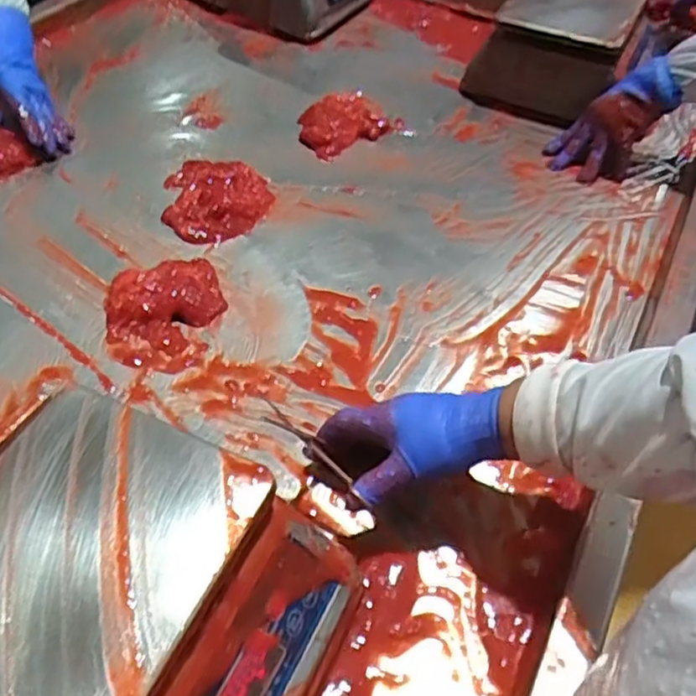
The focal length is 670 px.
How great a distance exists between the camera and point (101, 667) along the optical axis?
0.40 m

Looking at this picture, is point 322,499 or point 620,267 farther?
point 620,267

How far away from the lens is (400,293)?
30.29 inches

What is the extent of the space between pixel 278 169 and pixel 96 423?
1.718 feet

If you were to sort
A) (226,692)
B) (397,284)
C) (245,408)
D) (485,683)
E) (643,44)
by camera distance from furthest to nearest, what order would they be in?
(643,44) → (397,284) → (245,408) → (485,683) → (226,692)

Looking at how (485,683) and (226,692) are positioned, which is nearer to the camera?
(226,692)

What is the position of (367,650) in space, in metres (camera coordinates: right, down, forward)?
(0.015, 0.236, 0.523)

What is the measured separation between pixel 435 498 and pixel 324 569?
0.15 meters

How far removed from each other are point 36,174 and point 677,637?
876 millimetres

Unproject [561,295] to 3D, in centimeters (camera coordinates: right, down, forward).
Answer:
(24.7, -6.1, 77.7)

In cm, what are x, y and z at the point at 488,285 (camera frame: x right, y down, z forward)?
(16.5, -7.3, 78.6)

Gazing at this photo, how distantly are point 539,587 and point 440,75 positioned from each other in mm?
791

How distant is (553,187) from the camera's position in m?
0.90

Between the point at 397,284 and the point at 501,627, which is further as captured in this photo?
the point at 397,284

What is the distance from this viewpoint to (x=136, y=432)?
1.630 feet

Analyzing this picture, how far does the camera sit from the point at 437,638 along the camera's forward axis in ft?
1.74

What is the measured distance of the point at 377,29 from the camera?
1141mm

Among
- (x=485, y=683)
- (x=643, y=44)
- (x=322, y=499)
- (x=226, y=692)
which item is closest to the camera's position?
(x=226, y=692)

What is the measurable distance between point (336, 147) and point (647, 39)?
51.5 centimetres

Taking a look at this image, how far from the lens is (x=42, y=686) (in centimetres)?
38.9

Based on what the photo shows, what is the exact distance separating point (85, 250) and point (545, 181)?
0.60 meters

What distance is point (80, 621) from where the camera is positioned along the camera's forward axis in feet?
1.35

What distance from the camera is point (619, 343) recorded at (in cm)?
74.5
